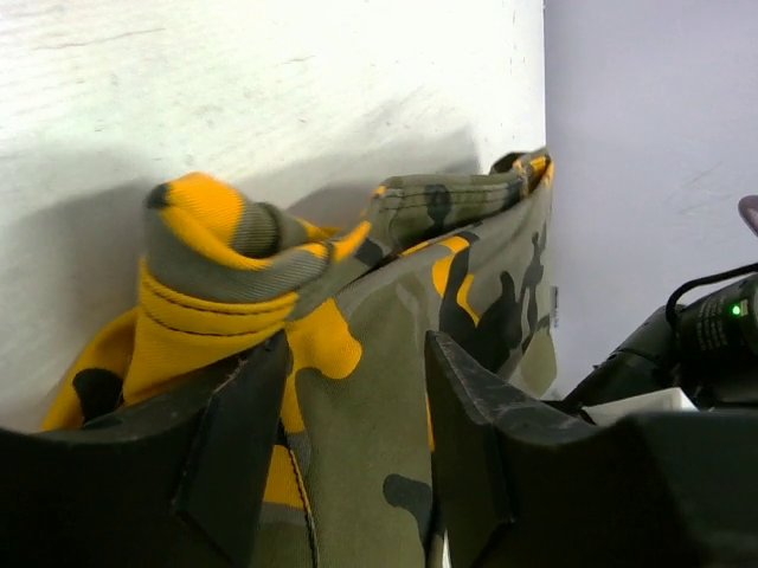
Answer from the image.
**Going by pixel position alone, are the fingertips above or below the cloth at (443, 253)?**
below

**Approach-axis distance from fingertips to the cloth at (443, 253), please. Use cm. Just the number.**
6.6

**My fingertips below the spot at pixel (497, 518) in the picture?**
no

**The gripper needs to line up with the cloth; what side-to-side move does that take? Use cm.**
3.8 to the right

